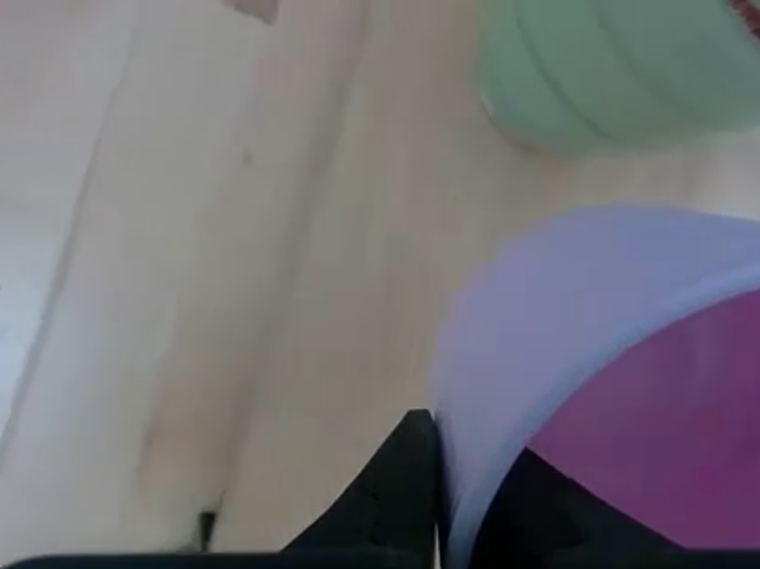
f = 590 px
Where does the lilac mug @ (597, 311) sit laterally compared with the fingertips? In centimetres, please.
Roughly 1.7 cm right for the lilac mug @ (597, 311).
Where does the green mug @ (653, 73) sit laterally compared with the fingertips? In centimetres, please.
Roughly 4.8 cm right for the green mug @ (653, 73).
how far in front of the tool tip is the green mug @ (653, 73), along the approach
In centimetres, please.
I'd say 4.2 cm.
